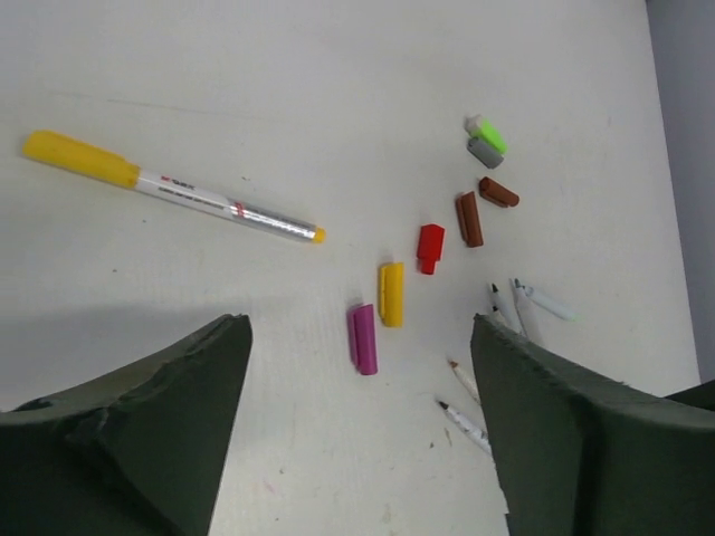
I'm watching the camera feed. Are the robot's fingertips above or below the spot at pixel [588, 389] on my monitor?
The robot's fingertips appear above the spot at pixel [588, 389] in the photo.
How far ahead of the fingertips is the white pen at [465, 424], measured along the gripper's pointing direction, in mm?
Along the gripper's pointing direction, the white pen at [465, 424] lies ahead of the fingertips by 36 millimetres.
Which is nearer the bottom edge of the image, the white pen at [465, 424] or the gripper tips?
The white pen at [465, 424] is closer to the bottom edge than the gripper tips.
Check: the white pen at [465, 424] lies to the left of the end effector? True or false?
False.
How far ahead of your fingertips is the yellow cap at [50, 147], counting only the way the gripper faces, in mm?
Only counting the approach direction, the yellow cap at [50, 147] is forward of the fingertip plane by 69 millimetres.
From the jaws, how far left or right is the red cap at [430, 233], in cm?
The lateral move that lines the hand up with the red cap at [430, 233] is 4.8 centimetres to the right.
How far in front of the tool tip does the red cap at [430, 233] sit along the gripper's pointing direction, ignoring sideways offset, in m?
Counting only the direction the gripper points, the red cap at [430, 233] is ahead of the jaw tips by 0.130 metres.
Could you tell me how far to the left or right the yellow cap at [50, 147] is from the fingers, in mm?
Taken left-right from the claw, the yellow cap at [50, 147] is located 127 millimetres to the left.
